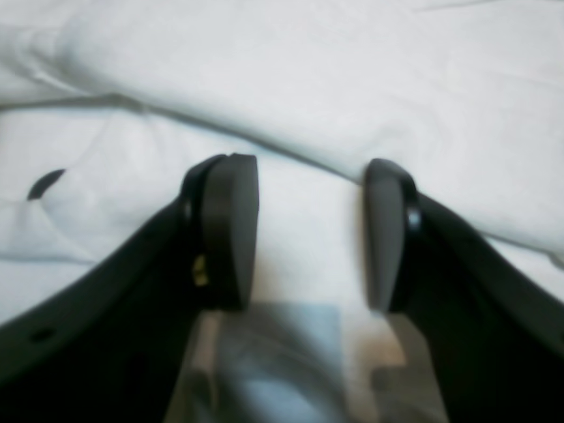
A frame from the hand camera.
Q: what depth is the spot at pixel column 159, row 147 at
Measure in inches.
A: Approx. 4.7 inches.
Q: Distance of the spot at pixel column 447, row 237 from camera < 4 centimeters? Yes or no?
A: No.
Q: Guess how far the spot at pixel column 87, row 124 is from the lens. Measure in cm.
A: Approx. 12.3 centimeters.
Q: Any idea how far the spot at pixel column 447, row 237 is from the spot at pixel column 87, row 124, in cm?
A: Approx. 11.6 centimeters.
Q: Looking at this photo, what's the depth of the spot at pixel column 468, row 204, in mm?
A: Approx. 109 millimeters.
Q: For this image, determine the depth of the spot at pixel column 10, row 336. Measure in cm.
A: Approx. 5.7 centimeters.
